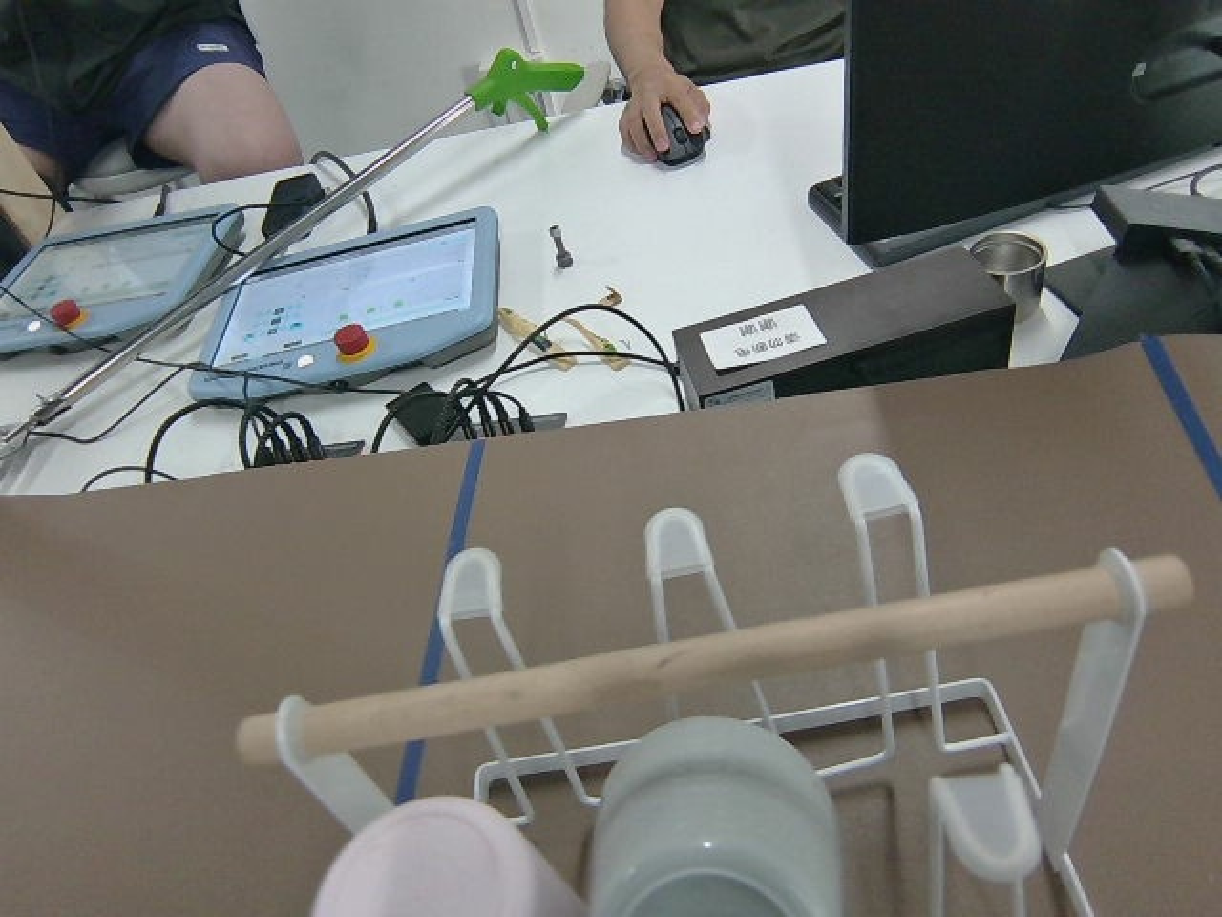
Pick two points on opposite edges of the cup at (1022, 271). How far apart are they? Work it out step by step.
Physical span ~ 6.1 cm
Edge pixels: (997, 234), (1040, 297)
Span in pixels = sqrt((1040 - 997)**2 + (297 - 234)**2) = 76 px
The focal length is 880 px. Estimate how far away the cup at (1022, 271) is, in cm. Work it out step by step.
Distance = focal length * physical span / span in pixels = 880 * 6.1 / 76 = 70.6 cm
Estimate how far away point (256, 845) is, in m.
0.410
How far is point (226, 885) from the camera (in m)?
0.399
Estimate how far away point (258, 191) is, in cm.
114.9
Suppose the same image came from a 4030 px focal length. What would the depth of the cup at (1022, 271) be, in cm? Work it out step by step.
Distance = focal length * physical span / span in pixels = 4030 * 6.1 / 76 = 323.5 cm
